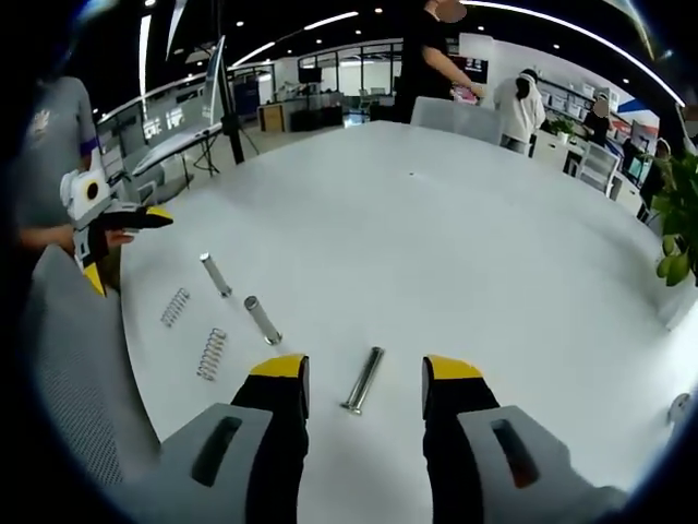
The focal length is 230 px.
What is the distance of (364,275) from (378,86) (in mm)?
6102

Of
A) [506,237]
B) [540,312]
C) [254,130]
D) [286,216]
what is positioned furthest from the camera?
[254,130]

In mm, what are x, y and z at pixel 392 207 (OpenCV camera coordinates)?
(55, -79, 363)

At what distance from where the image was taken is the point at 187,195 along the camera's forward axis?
48.0 cm

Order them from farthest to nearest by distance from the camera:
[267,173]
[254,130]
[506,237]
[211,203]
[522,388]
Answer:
[254,130] → [267,173] → [211,203] → [506,237] → [522,388]

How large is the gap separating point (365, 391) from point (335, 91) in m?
6.167

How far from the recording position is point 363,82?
14.910 ft

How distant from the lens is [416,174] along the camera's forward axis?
0.474 metres

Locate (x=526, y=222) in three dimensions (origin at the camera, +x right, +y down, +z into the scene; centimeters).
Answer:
(30.3, -6.4, 33.3)

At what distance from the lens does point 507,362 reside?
0.164 m

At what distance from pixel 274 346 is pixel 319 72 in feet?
18.628

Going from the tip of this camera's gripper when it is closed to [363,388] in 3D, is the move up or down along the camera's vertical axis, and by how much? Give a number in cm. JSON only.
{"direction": "down", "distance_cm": 4.0}

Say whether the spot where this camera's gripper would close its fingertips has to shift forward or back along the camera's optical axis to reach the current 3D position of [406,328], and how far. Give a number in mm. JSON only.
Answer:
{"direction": "forward", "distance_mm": 78}

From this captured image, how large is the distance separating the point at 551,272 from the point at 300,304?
13.07 inches

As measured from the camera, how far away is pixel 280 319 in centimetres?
21.4

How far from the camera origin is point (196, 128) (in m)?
0.456

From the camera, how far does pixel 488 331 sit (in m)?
0.192

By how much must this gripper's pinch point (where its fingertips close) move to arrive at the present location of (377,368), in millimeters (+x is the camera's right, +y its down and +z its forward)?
(12, 29, 48)

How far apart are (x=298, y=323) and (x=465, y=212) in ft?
1.013

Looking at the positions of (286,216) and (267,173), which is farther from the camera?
(267,173)

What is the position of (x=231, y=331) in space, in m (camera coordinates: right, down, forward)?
(-0.127, 0.074, 0.200)

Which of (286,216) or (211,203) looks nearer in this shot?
(286,216)

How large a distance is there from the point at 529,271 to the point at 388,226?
209 millimetres

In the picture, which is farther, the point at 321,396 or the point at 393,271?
the point at 393,271

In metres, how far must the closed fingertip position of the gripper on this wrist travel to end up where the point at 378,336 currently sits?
0.075

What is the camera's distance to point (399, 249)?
28.6 cm

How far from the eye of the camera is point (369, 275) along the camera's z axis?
25.4cm
